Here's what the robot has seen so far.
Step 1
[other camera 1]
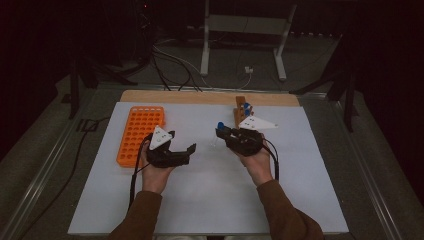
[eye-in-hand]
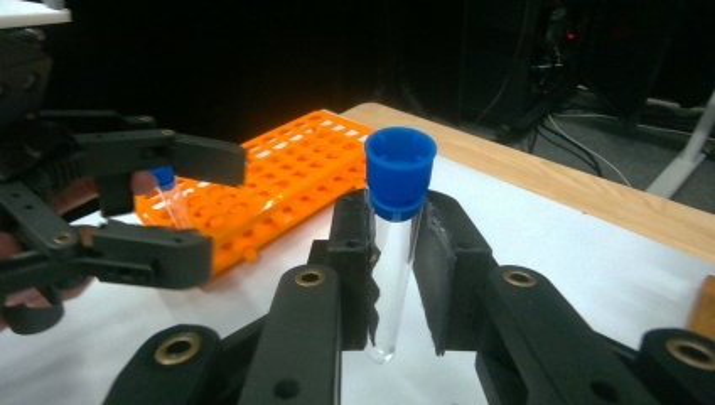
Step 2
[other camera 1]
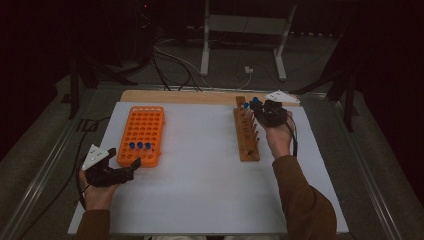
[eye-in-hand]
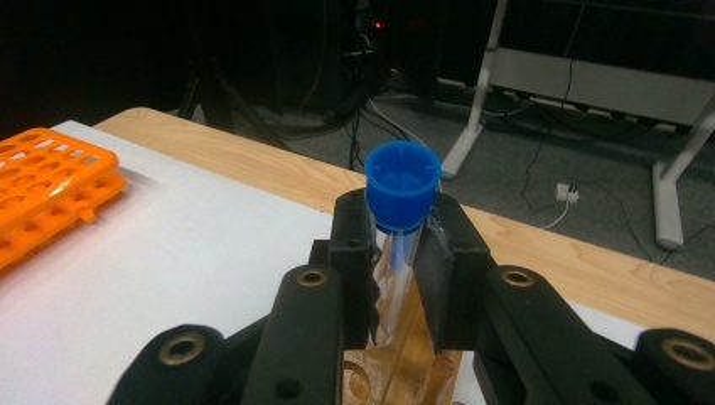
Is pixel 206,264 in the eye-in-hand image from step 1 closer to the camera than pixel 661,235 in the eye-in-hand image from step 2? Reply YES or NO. YES
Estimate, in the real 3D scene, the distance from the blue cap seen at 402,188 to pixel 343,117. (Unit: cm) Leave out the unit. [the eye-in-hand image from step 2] 171.1
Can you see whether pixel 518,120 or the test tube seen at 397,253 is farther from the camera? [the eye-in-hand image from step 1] pixel 518,120
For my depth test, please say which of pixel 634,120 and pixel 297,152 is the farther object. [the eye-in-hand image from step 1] pixel 634,120
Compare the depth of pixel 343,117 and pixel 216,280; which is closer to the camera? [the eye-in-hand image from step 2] pixel 216,280
